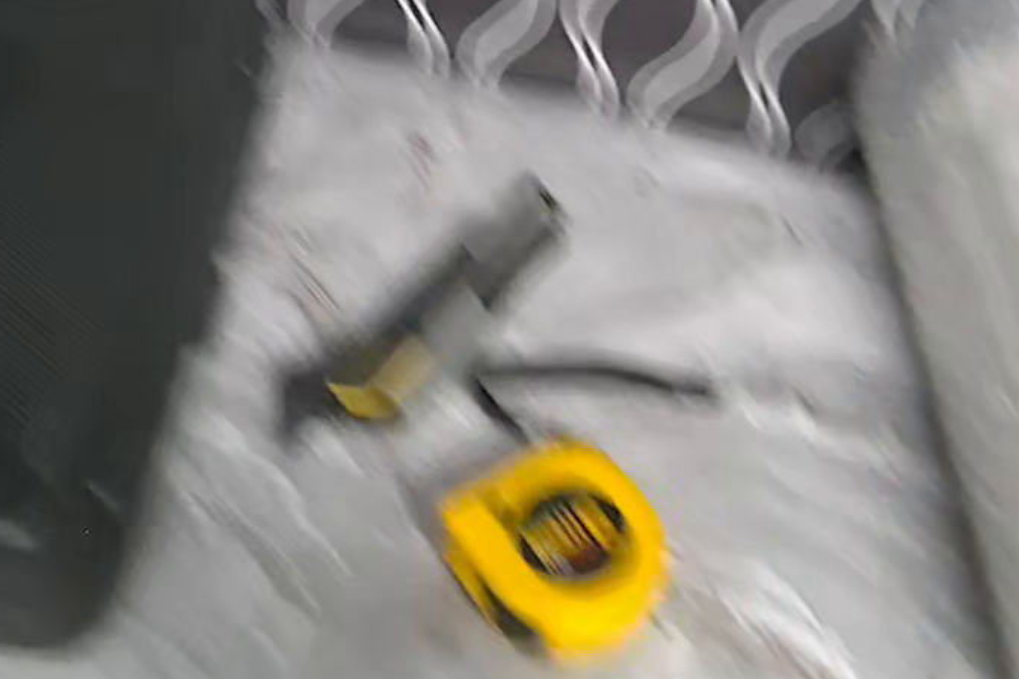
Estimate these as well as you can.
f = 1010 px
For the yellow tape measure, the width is 0.058 metres.
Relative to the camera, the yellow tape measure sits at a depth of 0.300 metres.
